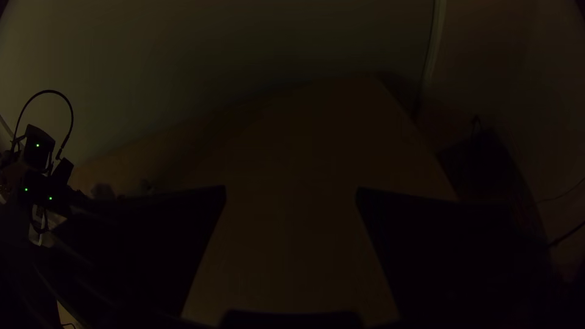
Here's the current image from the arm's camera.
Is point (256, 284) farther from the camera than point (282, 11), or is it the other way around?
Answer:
point (282, 11)
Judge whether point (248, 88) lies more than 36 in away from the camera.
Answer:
no
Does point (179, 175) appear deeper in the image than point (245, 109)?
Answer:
no
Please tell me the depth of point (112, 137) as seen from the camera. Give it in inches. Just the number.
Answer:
19.5
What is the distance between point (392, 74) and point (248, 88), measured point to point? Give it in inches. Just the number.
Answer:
17.1
